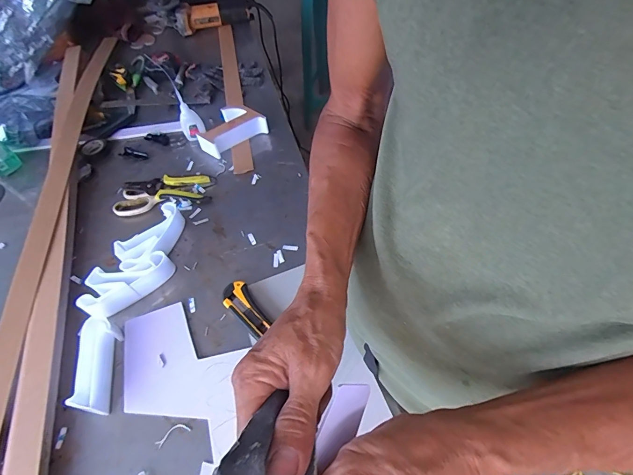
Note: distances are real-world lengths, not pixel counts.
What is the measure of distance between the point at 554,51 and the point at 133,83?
1.024 m

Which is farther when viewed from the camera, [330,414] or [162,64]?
[162,64]

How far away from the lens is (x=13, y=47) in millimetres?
946

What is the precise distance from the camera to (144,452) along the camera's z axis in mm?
449

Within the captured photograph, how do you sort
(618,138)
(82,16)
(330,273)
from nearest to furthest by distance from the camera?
(618,138), (330,273), (82,16)

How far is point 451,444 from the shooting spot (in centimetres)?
19.6

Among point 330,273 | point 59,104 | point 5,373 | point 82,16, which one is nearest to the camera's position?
point 330,273

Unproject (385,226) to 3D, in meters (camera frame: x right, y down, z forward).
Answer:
(0.059, -0.009, 0.315)

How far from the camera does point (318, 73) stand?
1937mm

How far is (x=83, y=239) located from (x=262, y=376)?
1.893 ft

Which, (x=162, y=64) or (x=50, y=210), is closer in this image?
(x=50, y=210)

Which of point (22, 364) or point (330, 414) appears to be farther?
point (22, 364)

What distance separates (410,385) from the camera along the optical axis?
1.177 ft

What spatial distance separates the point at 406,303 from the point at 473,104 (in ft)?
0.502

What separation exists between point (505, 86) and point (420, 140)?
3.02 inches

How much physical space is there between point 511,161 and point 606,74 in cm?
6.0

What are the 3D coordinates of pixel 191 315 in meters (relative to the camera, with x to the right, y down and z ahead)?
(-0.190, 0.118, 0.555)

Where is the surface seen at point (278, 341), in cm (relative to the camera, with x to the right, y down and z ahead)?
(-2.5, 6.8, 24.0)

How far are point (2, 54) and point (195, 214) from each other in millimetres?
776

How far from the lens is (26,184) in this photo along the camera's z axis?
0.770 m

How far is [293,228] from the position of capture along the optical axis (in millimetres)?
630

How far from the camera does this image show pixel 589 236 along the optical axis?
194 mm

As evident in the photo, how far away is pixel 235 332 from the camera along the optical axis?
1.736 ft
